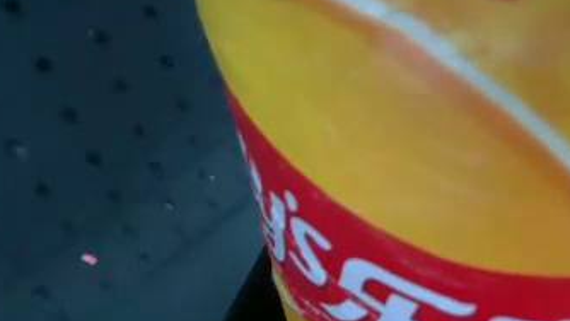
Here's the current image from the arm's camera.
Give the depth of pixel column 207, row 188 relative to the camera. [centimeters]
33.1
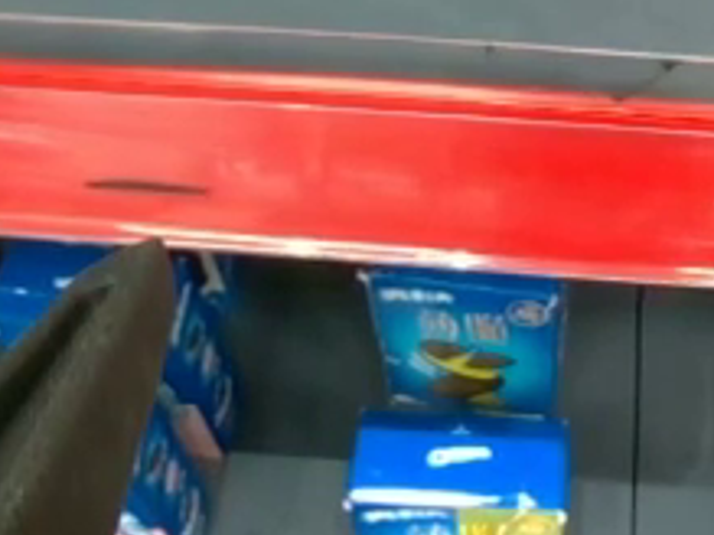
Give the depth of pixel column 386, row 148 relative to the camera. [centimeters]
22.8
